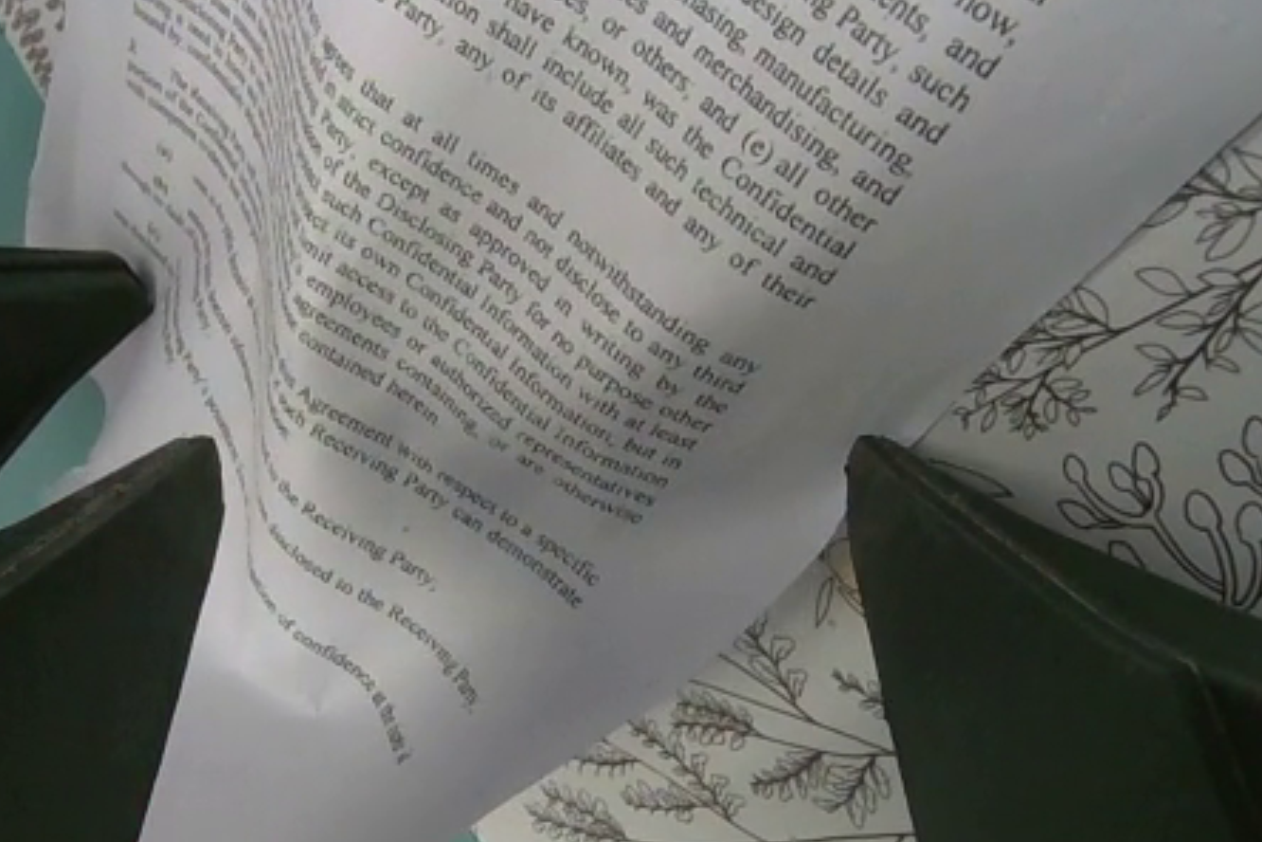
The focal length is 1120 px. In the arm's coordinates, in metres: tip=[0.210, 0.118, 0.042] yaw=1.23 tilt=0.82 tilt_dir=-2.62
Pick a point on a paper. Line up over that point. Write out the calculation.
Paper: at (586, 112)
Where the gripper would land: (581, 436)
Error right in the picture: about -0.002 m
Error up in the picture: about 0.045 m
Picture right, in the arm's axes = (cos(yaw), sin(yaw)) = (cos(1.23), sin(1.23)) = (0.334, 0.942)
Picture up, in the arm's axes = (-sin(yaw), cos(yaw)) = (-0.942, 0.334)
Move = error right * picture right + error up * picture up = -0.002 * (0.334, 0.942) + 0.045 * (-0.942, 0.334) = (-0.043, 0.013) m
Goal = tip + move = (0.210, 0.118) + (-0.043, 0.013) = (0.167, 0.131) m
Distance to move = sqrt((-0.043)^2 + 0.013^2) = 0.045 m
Lined up already (within 0.02 m)? 0.045 >= 0.02, so no
